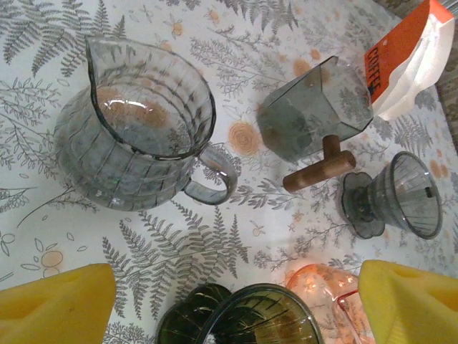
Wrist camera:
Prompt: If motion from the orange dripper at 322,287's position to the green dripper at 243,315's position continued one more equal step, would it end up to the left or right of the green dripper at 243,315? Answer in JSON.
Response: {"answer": "left"}

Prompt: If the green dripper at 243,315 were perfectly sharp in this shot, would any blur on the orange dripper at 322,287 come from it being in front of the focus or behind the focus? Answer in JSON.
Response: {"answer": "behind the focus"}

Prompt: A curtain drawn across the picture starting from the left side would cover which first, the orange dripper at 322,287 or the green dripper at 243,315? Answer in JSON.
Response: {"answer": "the green dripper"}

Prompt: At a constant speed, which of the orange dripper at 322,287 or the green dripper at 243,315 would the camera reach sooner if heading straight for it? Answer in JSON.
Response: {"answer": "the green dripper"}

